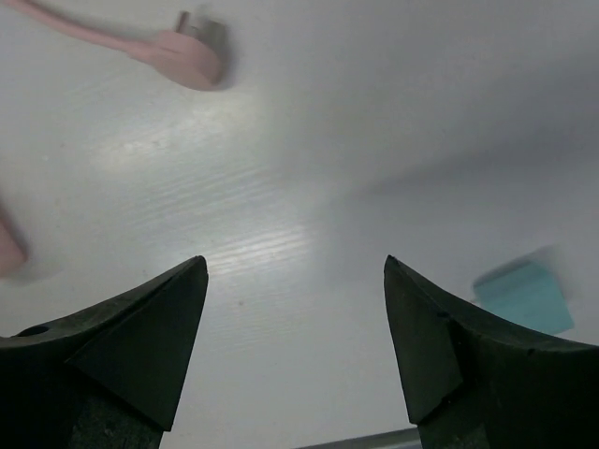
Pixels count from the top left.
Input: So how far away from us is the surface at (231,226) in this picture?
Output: 25 cm
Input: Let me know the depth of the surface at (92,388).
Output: 7 cm
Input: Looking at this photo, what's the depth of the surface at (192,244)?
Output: 26 cm
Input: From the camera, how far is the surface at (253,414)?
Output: 30 cm
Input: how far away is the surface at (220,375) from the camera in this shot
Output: 29 cm
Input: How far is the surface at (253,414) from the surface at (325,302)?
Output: 12 cm
